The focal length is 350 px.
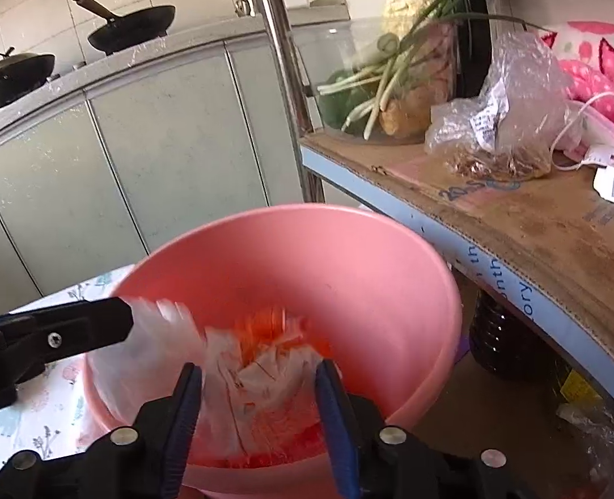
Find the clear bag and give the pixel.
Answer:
(155, 337)

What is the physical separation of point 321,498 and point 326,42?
44.2cm

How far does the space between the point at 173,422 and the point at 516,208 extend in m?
0.252

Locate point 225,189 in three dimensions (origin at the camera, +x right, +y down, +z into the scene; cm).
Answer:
(-23.4, -17.7, 99.1)

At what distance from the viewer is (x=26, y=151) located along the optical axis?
0.701 m

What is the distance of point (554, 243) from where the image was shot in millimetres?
185

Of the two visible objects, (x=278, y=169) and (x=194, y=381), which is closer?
(x=194, y=381)

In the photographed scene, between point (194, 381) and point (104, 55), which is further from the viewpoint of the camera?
point (104, 55)

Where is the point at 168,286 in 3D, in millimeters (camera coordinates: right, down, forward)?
(-108, 28, 259)

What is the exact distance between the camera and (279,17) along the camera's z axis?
16.96 inches

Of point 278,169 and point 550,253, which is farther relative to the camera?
point 278,169

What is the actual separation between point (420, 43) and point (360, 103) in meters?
0.107

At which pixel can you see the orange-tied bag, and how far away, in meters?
(262, 377), 0.110 meters

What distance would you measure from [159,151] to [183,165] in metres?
0.082

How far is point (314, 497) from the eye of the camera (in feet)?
0.436

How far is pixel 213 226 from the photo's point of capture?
27.8cm

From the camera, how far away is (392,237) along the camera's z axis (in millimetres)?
239

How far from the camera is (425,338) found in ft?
0.681

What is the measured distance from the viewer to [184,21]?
1171 millimetres
